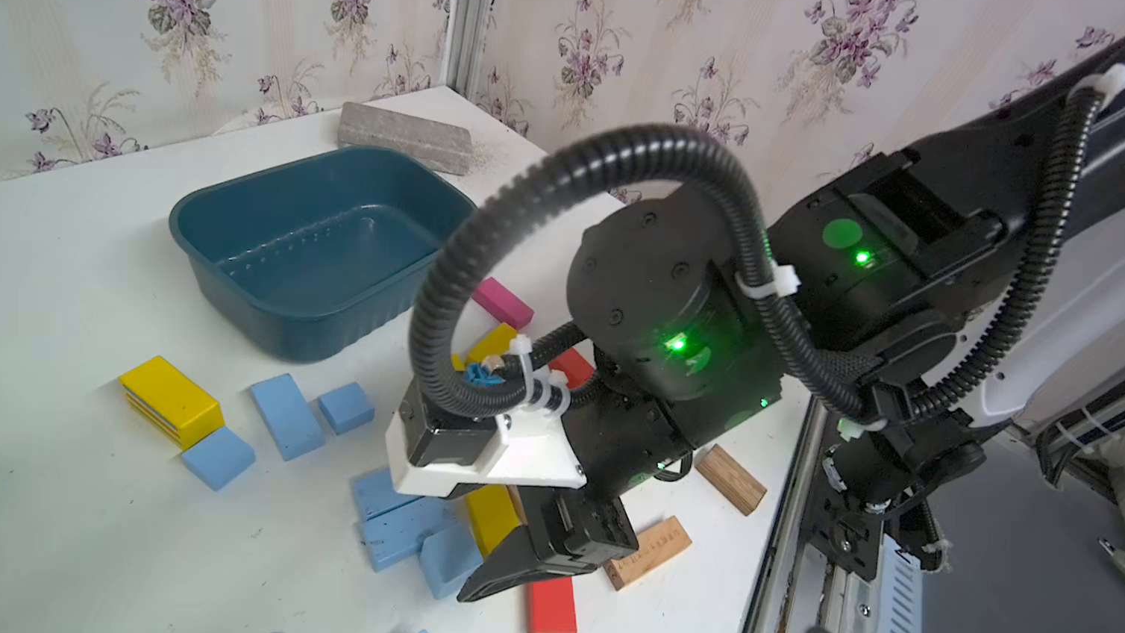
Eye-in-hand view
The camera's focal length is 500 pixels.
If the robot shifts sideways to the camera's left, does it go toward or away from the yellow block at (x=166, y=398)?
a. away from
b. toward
b.

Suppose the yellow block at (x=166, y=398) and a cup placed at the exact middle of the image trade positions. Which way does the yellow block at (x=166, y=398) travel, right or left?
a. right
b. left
a.

